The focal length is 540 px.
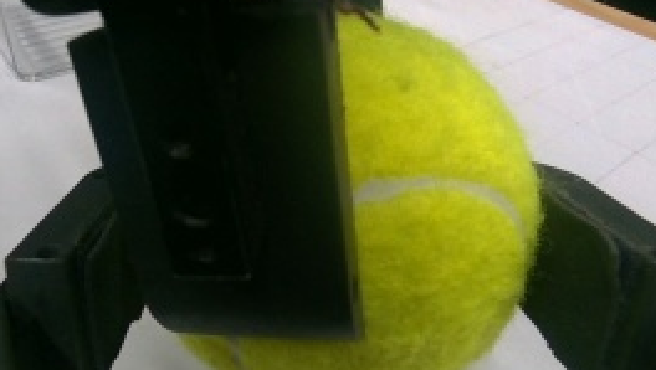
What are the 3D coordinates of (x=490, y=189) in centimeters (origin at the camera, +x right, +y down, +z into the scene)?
(1.9, 0.1, 6.6)

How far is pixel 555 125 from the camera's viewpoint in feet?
0.93

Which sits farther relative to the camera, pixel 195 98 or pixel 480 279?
pixel 480 279

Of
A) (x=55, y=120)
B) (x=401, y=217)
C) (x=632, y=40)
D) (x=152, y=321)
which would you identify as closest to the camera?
(x=401, y=217)

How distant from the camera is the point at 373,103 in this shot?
0.206 feet

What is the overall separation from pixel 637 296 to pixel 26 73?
10.71 inches

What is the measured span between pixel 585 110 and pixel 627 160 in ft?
0.14

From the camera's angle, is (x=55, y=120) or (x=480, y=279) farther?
(x=55, y=120)

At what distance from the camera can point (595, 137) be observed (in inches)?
10.88

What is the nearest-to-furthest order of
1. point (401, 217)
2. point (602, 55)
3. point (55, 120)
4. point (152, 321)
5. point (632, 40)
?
point (401, 217) < point (152, 321) < point (55, 120) < point (602, 55) < point (632, 40)

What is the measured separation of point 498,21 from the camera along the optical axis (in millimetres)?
384

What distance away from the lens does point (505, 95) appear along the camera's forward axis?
0.989 ft

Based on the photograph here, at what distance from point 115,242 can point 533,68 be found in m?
0.31

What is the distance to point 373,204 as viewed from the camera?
61 mm

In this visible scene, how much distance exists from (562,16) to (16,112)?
366mm

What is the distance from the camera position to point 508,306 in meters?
0.08

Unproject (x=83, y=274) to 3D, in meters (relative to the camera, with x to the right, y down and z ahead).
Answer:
(-0.031, 0.011, 0.065)

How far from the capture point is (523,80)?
12.50 inches

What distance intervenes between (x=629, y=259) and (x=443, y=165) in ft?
0.09

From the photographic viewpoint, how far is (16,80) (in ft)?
0.83

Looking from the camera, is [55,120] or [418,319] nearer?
[418,319]

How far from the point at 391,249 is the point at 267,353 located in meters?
0.02

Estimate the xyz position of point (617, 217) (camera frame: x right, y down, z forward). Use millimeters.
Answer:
(39, 4, 77)
